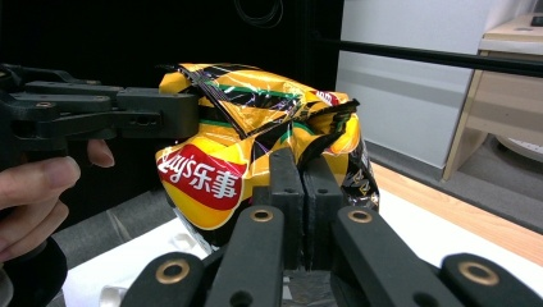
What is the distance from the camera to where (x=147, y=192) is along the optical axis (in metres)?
1.460

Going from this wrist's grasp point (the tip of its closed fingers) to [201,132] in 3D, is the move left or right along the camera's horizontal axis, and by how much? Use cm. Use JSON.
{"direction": "left", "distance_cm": 4.8}

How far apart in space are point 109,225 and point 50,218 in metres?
1.294

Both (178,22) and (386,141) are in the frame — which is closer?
(178,22)

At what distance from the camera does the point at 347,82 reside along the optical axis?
164.7 cm

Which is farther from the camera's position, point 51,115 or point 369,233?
point 51,115

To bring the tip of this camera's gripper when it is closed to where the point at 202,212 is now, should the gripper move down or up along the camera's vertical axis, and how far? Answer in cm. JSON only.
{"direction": "down", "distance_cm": 2.4}

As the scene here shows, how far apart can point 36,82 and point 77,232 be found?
1.384 metres

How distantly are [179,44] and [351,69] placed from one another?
945 mm

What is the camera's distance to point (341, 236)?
0.067 meters

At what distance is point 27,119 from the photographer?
0.374 ft

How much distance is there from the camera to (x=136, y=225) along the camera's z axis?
4.158 ft

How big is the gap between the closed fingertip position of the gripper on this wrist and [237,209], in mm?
39

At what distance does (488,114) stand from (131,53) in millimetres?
1540

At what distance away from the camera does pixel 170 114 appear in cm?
14.5

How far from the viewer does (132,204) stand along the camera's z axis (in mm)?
1392

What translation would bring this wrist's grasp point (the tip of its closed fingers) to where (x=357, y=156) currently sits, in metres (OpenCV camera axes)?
(0.029, -0.005, 0.010)

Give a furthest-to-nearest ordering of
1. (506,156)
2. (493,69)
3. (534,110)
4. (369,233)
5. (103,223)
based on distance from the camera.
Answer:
(506,156)
(103,223)
(534,110)
(493,69)
(369,233)

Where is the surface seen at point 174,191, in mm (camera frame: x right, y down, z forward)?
(-51, 20, 146)

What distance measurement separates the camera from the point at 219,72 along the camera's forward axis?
6.30 inches

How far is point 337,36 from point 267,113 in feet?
4.349

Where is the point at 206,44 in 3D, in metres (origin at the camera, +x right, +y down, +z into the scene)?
(-0.294, -0.501, 1.273)

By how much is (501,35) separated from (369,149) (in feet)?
2.708

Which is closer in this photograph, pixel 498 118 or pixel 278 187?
pixel 278 187

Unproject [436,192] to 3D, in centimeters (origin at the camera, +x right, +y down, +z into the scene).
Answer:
(31.6, 7.5, 52.9)

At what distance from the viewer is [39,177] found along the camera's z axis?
133 mm

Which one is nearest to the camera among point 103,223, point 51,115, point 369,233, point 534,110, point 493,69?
point 369,233
